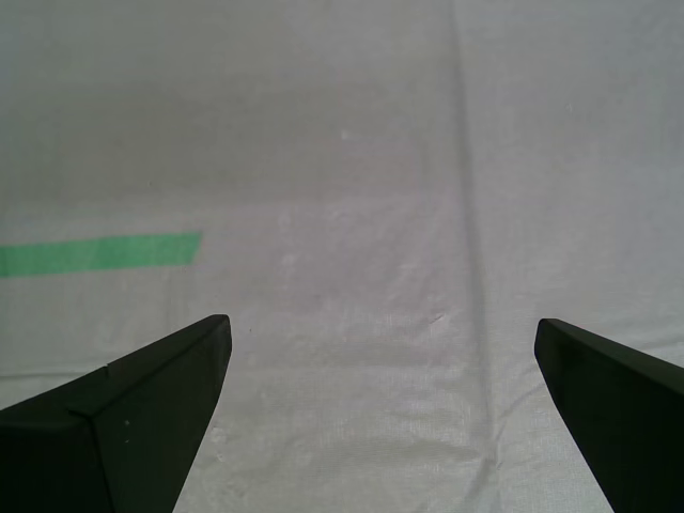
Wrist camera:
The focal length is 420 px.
> Now determine: point (651, 468) or point (398, 331), which is farther from the camera?
Point (398, 331)
> Depth to point (332, 102), please. Roughly is fine.
26 centimetres
> How far does the camera sit from point (252, 276)? Roughly is fine.
25 centimetres
> How far from the camera would you say point (151, 266) is? Roughly is fine.
25 centimetres
> Range to point (360, 245)? Roughly is fine.
25 centimetres
> What is the distance between the camera and point (607, 169)? Roughly is fine.
26 centimetres
